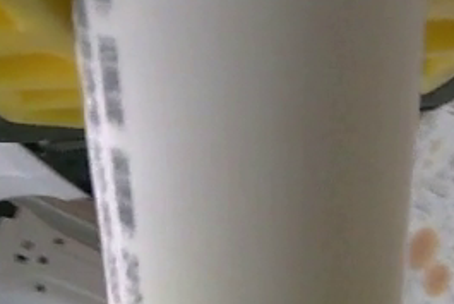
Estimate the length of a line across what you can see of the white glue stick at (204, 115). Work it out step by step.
Physical size ≈ 2.2 cm
Opposite edges: (89, 115), (417, 115)
Size in the image = 417 - 89 = 328 px
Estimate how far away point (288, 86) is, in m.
0.039
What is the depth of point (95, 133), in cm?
4.7
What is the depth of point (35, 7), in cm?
4.4
